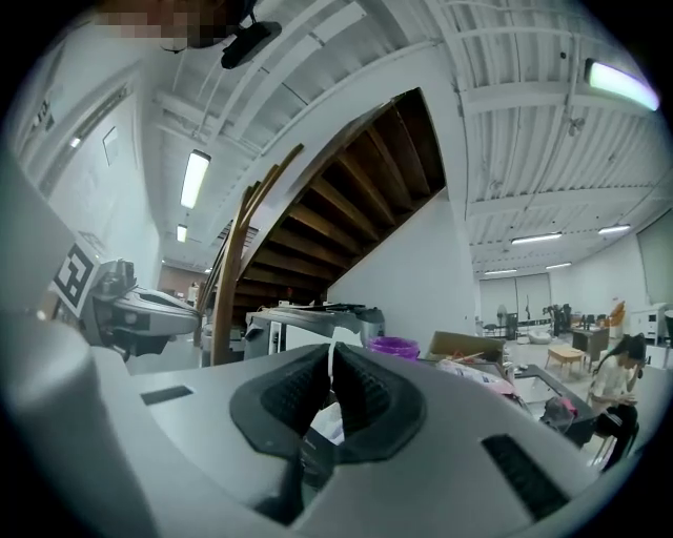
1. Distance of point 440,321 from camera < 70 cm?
No
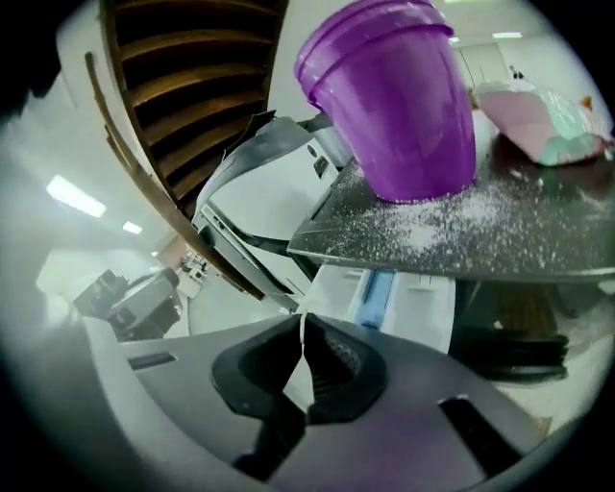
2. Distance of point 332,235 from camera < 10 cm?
No
